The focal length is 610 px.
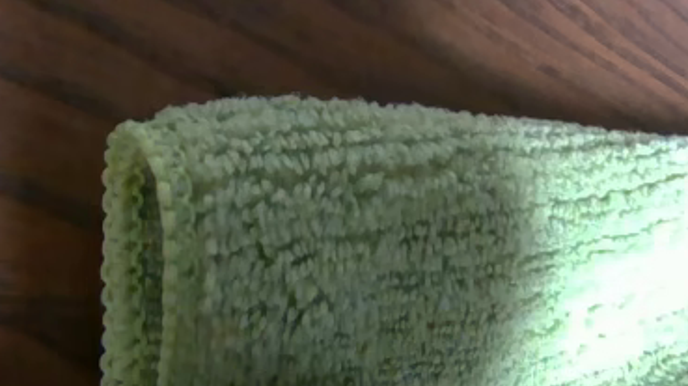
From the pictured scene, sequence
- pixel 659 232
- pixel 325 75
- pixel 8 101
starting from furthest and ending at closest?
pixel 659 232
pixel 325 75
pixel 8 101

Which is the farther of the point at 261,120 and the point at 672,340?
the point at 672,340

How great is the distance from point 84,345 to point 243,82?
0.143 feet

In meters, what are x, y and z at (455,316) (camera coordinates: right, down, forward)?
(0.019, 0.021, 0.100)

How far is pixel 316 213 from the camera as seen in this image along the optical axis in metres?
0.086

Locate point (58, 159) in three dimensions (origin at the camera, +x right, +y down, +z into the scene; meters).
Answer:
(-0.037, -0.004, 0.079)

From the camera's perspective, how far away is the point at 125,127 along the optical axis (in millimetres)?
79

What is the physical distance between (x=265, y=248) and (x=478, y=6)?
0.068m

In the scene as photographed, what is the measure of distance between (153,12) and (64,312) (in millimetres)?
43

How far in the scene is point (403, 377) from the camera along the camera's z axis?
9.6 cm

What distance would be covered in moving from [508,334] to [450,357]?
13 mm

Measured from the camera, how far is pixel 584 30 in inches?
5.32

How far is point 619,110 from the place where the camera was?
0.141m

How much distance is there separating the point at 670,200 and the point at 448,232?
0.063m

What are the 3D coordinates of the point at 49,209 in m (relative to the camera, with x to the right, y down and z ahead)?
(-0.038, 0.002, 0.078)

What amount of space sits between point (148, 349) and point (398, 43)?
0.066 m

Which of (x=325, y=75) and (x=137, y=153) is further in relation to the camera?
(x=325, y=75)

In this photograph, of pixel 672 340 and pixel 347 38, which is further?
pixel 672 340

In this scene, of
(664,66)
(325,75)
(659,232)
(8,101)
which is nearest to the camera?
(8,101)

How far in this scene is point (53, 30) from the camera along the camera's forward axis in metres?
0.080

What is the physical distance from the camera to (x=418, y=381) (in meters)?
0.097

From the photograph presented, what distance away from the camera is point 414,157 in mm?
95

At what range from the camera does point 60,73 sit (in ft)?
0.263
